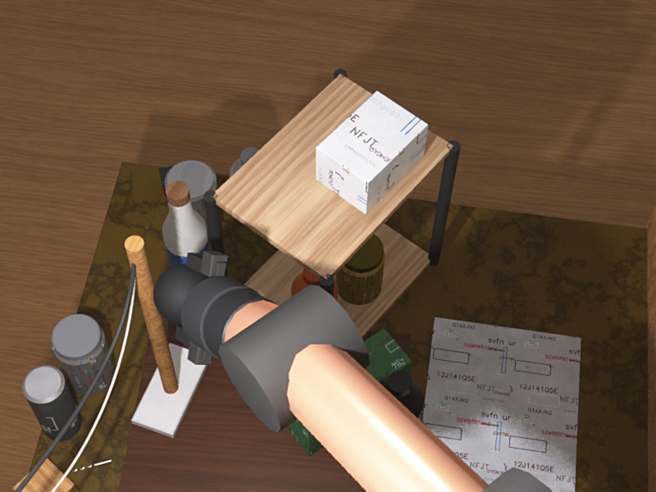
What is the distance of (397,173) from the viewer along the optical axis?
4.511 ft

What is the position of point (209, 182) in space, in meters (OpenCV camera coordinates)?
(-0.169, -0.091, 1.608)

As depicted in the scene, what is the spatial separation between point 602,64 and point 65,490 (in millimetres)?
1846

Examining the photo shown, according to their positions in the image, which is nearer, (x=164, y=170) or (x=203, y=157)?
(x=164, y=170)

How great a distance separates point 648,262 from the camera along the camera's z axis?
167.0cm

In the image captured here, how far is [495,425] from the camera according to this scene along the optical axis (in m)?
1.536

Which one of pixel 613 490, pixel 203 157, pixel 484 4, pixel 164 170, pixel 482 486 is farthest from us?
pixel 484 4

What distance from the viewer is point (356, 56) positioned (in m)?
2.774

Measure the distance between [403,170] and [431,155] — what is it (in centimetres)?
5.6

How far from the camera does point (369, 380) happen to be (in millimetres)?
963

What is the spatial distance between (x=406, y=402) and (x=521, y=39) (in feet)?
5.335

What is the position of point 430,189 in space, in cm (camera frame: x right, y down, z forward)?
(23.5, -13.0, 256.9)

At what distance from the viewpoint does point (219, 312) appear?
109.2cm

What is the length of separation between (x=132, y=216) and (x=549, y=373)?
661 mm

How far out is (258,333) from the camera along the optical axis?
1.003m

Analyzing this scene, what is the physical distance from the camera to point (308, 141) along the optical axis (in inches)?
56.27

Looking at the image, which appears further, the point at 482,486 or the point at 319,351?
the point at 319,351
